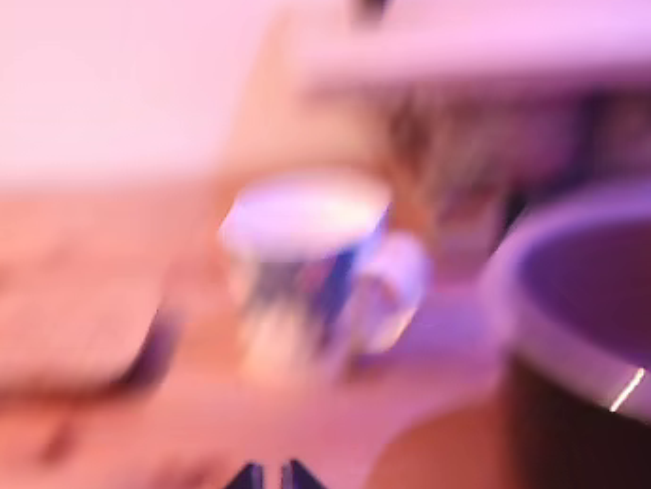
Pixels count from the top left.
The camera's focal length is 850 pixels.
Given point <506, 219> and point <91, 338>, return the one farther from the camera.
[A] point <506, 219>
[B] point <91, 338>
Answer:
[A]
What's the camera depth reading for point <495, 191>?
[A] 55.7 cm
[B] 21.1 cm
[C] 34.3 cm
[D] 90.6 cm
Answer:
[A]
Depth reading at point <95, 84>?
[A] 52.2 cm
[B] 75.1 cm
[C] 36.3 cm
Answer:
[B]
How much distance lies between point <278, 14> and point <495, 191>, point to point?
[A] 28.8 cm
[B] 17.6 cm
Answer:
[A]
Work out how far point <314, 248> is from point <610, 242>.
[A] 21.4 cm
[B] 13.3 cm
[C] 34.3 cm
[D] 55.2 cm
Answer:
[B]
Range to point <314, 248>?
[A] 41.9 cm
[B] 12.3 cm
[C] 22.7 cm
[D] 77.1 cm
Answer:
[A]
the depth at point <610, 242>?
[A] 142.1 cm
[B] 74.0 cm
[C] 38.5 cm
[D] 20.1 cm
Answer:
[C]
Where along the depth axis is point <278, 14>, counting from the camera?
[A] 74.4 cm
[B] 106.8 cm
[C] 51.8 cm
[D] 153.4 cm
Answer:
[A]
